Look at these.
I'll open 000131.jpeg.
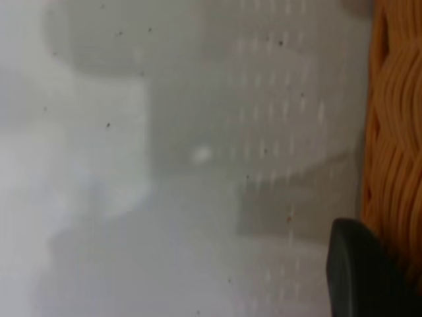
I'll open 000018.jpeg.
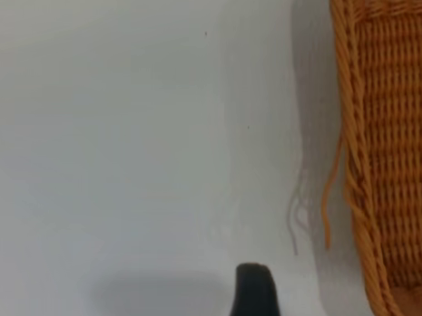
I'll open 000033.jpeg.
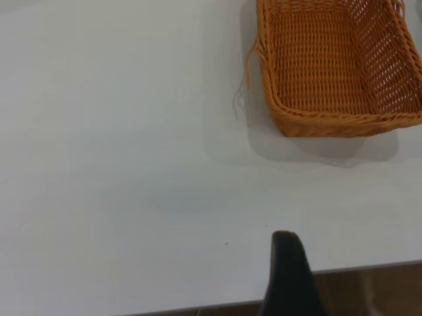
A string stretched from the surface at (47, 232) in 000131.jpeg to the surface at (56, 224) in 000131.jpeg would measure 0.5 centimetres.
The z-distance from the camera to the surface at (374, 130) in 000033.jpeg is 50.2 centimetres.
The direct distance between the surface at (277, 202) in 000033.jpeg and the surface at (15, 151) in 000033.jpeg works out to 34.5 centimetres.
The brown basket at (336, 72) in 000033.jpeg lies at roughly 60.4 centimetres from the camera.
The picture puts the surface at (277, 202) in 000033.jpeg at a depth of 51.4 centimetres.
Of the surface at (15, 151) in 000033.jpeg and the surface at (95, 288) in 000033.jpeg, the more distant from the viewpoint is the surface at (15, 151) in 000033.jpeg.
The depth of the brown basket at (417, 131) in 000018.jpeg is 45.9 centimetres.
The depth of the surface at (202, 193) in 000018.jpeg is 45.7 centimetres.
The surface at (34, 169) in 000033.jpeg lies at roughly 51.9 centimetres from the camera.
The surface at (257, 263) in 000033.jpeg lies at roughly 47.6 centimetres from the camera.
